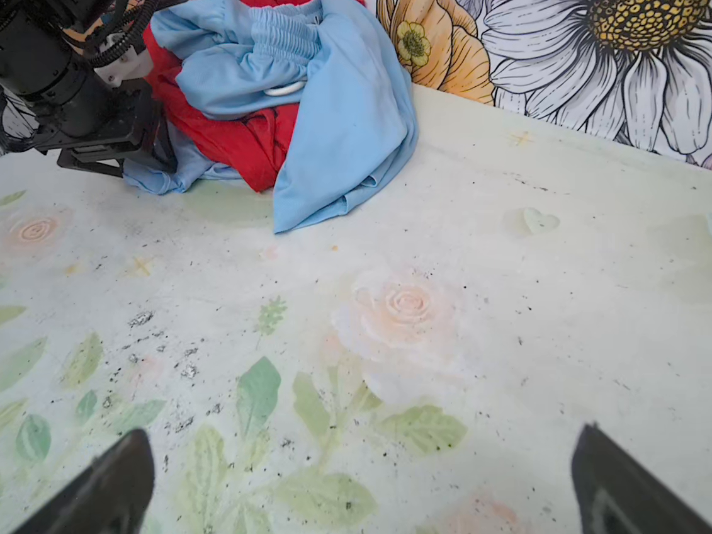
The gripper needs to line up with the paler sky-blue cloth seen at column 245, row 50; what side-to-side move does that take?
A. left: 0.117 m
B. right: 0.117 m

A

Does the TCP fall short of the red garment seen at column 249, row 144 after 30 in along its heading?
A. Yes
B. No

B

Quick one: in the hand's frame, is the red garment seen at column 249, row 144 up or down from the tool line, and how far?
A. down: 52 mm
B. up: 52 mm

A

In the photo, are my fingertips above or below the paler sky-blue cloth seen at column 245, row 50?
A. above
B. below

B

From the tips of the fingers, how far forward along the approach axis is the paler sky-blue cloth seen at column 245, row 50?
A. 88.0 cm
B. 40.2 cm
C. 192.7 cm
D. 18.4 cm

B

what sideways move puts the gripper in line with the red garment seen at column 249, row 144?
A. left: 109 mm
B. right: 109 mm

A

